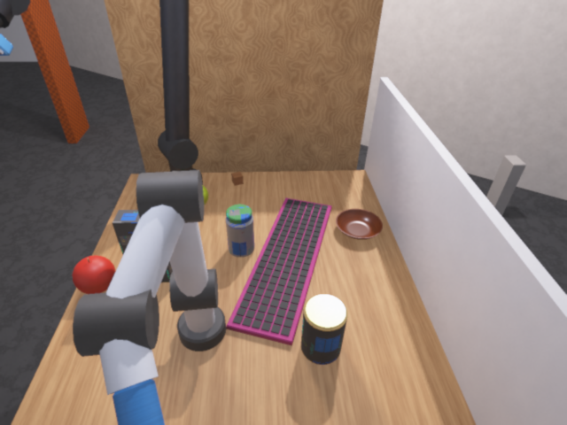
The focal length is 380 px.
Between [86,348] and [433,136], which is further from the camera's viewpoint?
[433,136]

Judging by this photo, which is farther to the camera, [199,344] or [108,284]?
[108,284]

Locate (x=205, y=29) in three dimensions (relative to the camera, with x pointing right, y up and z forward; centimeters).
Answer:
(-21.9, 51.6, 106.4)

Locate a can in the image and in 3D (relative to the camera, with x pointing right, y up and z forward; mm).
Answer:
(323, 328), at (65, -187, 605)

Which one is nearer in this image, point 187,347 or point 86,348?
point 86,348

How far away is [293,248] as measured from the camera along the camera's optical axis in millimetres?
882

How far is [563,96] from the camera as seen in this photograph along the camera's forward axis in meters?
2.318

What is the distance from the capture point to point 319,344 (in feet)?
2.070

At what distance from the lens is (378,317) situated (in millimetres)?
754

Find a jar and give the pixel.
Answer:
(240, 230)

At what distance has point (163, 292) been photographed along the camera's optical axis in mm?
793

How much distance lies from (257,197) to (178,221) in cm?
60.7

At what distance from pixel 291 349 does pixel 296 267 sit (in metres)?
0.191

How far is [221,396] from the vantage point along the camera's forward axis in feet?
2.049

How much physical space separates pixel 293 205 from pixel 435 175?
0.397m

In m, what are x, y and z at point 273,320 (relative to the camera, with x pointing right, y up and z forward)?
(-0.020, -0.209, 0.726)

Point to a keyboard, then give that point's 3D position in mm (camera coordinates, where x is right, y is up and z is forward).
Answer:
(282,274), at (-3, -133, 818)

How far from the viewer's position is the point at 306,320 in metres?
0.622

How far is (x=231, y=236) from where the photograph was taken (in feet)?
2.749

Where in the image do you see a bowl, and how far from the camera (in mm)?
(359, 223), 978 mm

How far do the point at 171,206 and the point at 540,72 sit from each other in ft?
8.736
